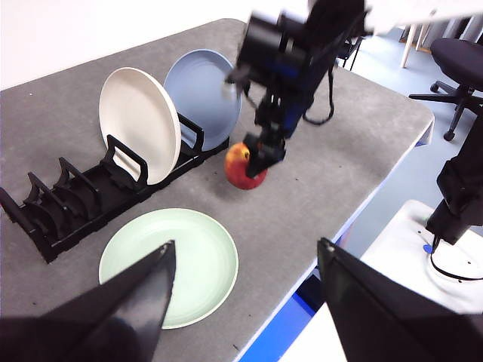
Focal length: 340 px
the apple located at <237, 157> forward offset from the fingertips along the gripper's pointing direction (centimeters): 43.1
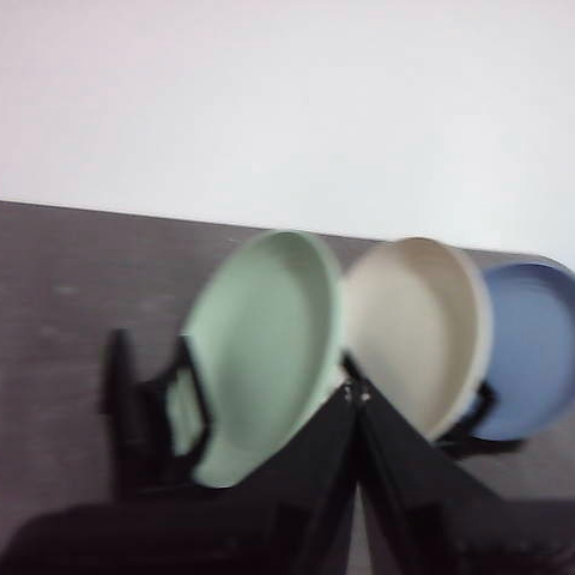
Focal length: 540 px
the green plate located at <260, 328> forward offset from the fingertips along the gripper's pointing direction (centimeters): 29.8
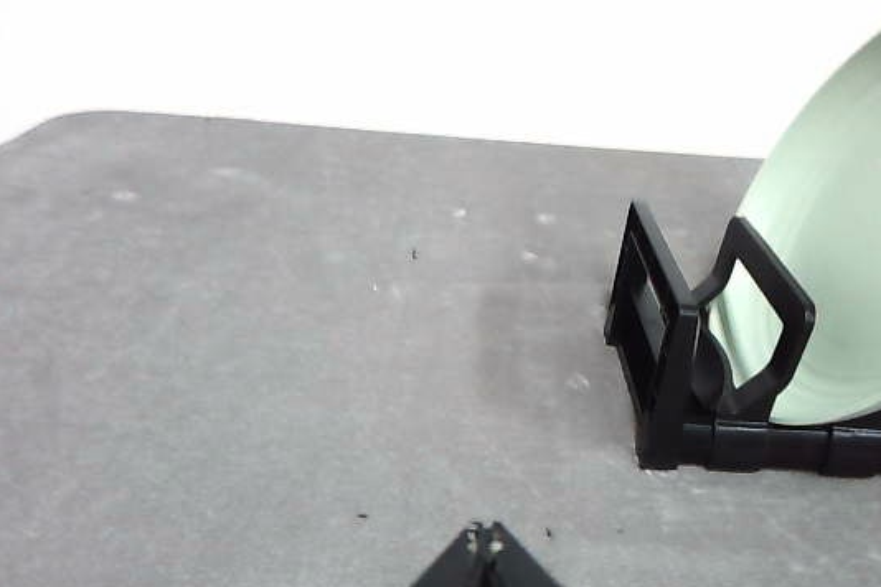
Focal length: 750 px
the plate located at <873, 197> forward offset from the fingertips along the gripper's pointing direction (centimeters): 24.9
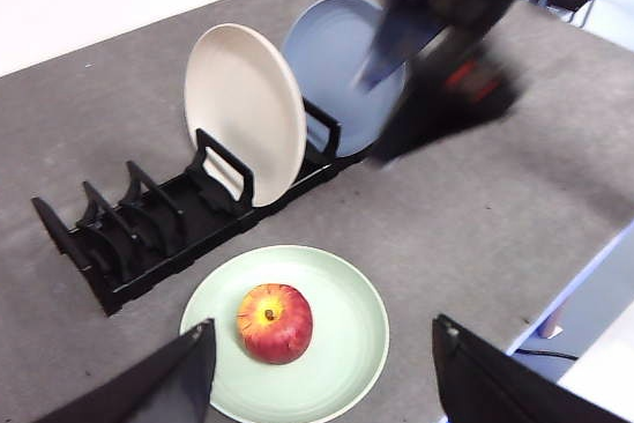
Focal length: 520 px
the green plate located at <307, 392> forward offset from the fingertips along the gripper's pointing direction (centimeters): 29.0
